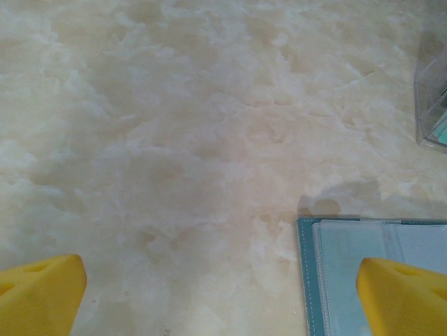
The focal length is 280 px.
Relative to the hand, does the card holder at pixel column 347, row 269 fall on the left or right? Reply in plain English.
It's right for the card holder at pixel column 347, row 269.
distance from camera to the card holder at pixel column 347, row 269? A rough figure will do. Reply in plain English.
Estimated at 211 mm.
